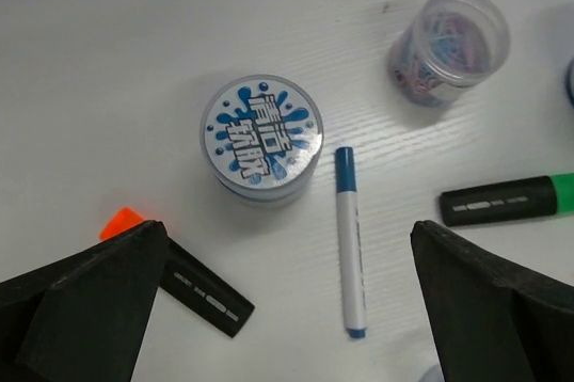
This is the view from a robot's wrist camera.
Query: What distance is the blue-topped jar @ (261, 124) from the robot's fingertips?
Result: 8.0 cm.
Query: How far ahead, along the approach direction, is the orange highlighter @ (188, 281) from the gripper fingers?
Result: 3.1 cm.
Query: In the approach direction, what's the distance between the fingertips and the green highlighter @ (562, 193)?
Result: 8.1 cm.
Query: Looking at the image, how far left or right of the fingertips is the orange highlighter @ (188, 281)?
Result: 6.4 cm to the left.
Query: Would lining up on the green highlighter @ (562, 193) mean heading right? (Y/N)
Result: Y.
